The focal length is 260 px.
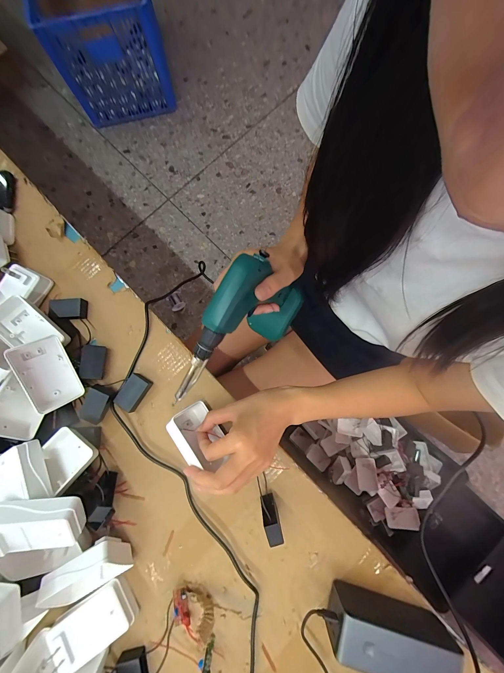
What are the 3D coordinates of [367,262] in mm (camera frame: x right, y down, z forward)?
(131, -84, 295)

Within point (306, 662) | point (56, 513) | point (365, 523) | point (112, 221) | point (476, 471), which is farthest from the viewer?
point (112, 221)

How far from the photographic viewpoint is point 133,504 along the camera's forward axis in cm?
35.3

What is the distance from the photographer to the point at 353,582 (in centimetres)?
33.0

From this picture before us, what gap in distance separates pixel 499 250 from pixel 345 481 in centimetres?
84.1

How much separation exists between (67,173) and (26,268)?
114.7 centimetres

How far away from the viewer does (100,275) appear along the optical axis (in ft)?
1.337

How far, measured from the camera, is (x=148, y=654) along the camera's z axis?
0.320m

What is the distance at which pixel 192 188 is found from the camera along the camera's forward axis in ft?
3.998

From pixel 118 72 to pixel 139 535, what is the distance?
4.862 ft

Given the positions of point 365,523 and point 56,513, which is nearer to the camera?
point 56,513

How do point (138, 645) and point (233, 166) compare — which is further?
point (233, 166)

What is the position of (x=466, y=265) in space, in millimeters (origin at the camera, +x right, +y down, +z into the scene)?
(170, -57, 207)

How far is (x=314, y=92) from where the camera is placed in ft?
0.951

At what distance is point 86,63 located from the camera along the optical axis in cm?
104.5

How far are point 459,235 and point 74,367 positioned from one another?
456 millimetres

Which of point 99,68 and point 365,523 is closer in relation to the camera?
point 365,523

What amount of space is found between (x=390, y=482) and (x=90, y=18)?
188.7 cm

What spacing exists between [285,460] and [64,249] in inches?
18.46

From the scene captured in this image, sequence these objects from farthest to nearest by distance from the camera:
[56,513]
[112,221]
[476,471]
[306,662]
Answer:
[112,221] → [476,471] → [306,662] → [56,513]

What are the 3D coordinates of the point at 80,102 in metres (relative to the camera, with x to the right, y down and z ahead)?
(-0.747, -1.021, 1.137)

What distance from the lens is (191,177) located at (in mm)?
1226

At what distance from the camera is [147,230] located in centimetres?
118.5
